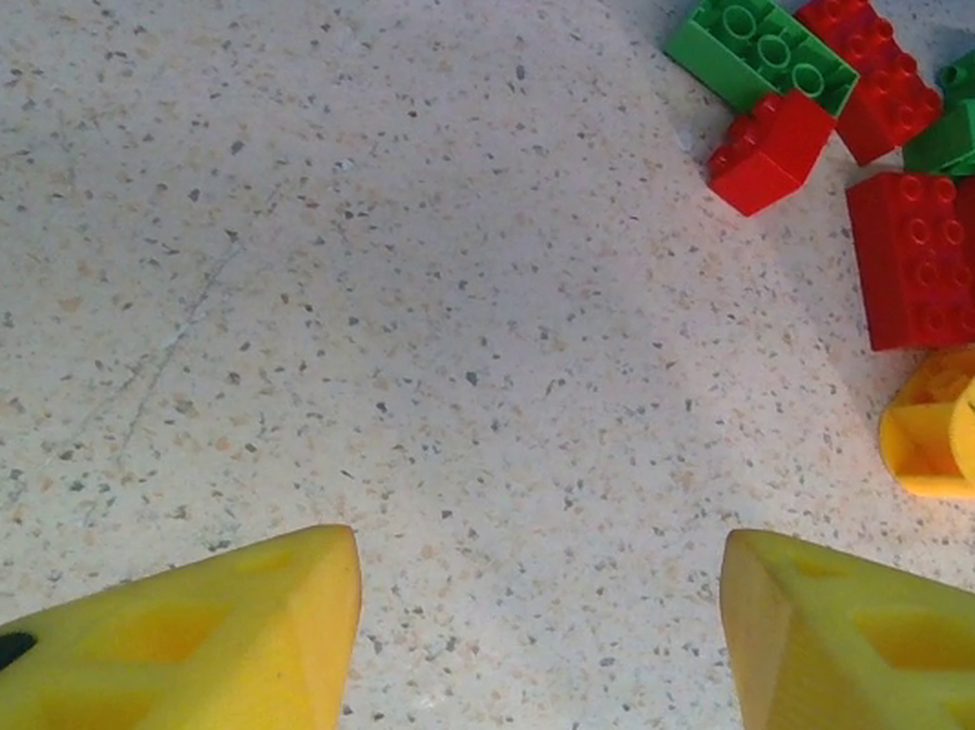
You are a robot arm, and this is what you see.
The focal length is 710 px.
L/R offset to the green brick seen at x=738, y=41 from the tips, in inches? 2.7 in to the right to line up with the green brick seen at x=738, y=41.
The green brick seen at x=738, y=41: still ahead of the fingertips after they advance 10 in in the direction they face? Nope.
To aim at the green brick seen at x=738, y=41, must I shift up or down in what my camera sees? Up, in the image.
